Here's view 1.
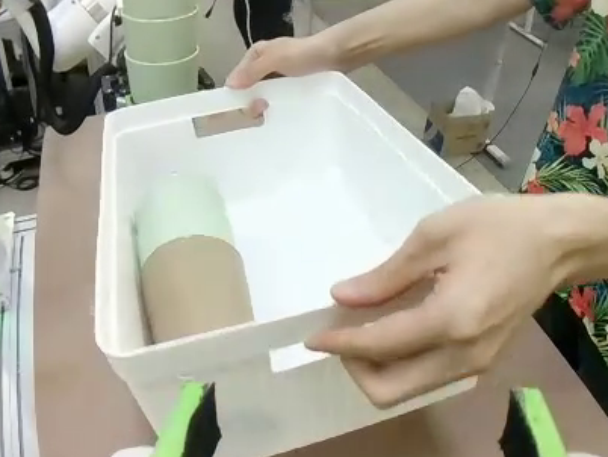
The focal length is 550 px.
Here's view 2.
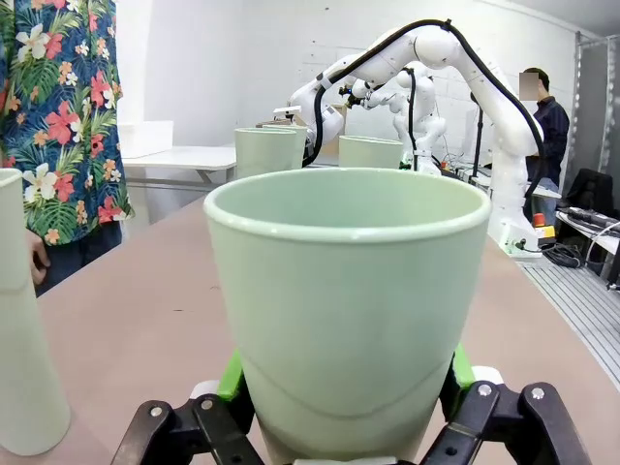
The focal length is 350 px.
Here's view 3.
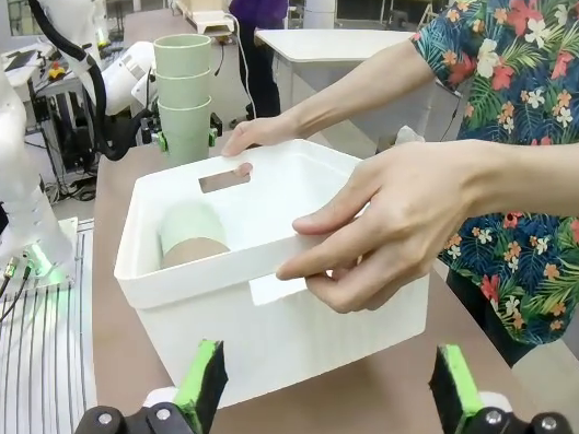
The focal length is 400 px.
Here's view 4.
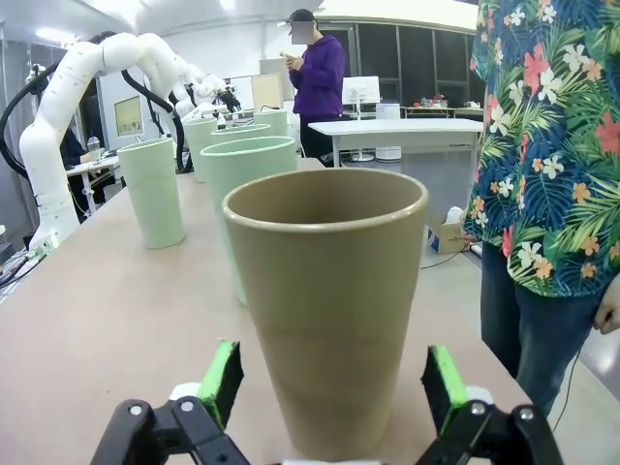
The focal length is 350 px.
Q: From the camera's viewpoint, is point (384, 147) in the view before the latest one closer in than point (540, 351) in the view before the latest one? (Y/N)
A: N
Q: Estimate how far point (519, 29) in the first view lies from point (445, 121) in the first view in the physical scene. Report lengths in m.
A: About 2.33 meters, straight-line.
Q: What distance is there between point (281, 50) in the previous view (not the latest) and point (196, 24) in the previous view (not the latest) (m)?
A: About 0.62 meters apart.
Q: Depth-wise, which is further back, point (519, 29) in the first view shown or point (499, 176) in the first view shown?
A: Probably point (519, 29) in the first view shown.
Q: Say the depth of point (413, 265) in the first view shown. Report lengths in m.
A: 0.27 meters.
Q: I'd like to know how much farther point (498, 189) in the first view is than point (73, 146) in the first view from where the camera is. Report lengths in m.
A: Roughly 1.39 meters.
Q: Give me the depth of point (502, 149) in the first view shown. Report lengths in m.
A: It's about 2.59 meters away.
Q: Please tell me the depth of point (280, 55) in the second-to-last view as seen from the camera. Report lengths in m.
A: Its depth is about 1.79 meters.
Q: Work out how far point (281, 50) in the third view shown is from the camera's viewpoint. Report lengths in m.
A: The camera is 1.77 meters from point (281, 50) in the third view shown.
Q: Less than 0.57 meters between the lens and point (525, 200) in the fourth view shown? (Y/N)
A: Y
